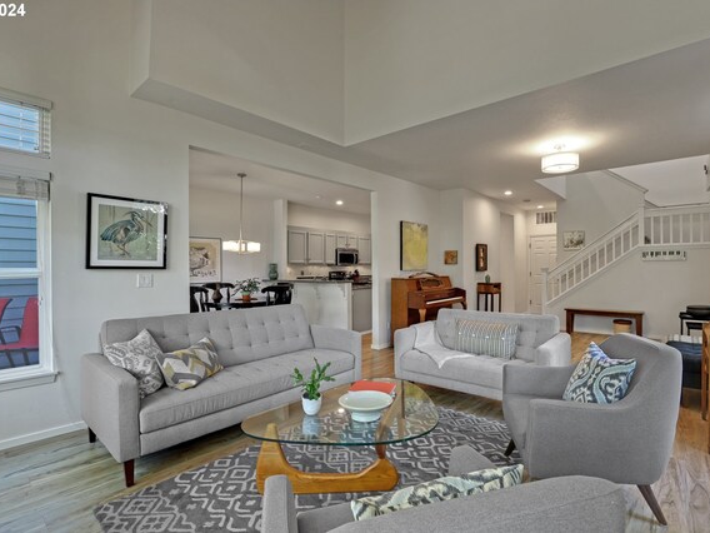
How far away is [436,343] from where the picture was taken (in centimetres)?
398

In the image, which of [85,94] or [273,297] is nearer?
[85,94]

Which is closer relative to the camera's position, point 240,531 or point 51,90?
point 240,531

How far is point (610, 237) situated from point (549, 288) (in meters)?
1.40

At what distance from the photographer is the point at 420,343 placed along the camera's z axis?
3.91 m

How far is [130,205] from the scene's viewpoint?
3402 millimetres

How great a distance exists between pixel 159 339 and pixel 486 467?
2.63 meters

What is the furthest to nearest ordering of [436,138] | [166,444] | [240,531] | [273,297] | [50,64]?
[273,297]
[436,138]
[50,64]
[166,444]
[240,531]

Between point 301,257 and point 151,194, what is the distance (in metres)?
5.15

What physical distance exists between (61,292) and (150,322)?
2.18ft

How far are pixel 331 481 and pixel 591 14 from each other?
359cm

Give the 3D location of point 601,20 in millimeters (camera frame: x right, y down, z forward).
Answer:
(1781, -1768, 2845)

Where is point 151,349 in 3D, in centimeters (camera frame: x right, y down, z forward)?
(-137, 56, 279)

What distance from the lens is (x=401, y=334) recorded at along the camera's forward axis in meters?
3.84

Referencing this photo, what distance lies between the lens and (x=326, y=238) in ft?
30.4

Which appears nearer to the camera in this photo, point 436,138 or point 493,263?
point 436,138

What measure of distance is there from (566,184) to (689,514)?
7542 mm

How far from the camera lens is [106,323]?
116 inches

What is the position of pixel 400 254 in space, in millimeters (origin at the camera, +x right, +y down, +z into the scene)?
(727, -186, 6338)

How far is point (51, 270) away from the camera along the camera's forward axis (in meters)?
3.04

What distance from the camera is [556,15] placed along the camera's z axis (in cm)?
308

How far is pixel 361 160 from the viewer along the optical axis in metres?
5.32

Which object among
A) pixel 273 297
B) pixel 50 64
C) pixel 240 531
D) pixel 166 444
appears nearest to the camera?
pixel 240 531
